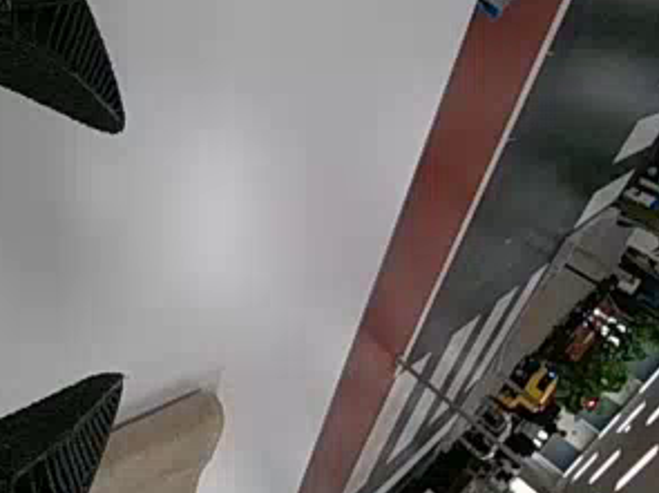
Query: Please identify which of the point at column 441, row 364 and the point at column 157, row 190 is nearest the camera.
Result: The point at column 157, row 190.
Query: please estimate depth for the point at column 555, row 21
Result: 257.6 centimetres.
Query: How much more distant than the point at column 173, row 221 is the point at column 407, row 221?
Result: 226.4 centimetres.
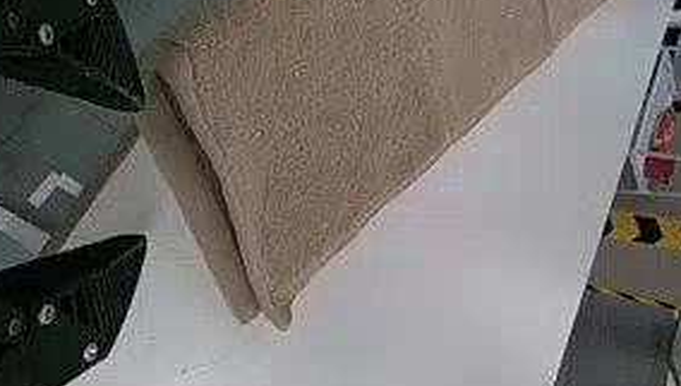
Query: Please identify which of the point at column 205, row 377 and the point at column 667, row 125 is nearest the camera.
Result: The point at column 205, row 377.
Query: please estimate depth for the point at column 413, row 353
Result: 41.4 centimetres.
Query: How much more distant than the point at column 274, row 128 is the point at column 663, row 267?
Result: 215.1 centimetres.
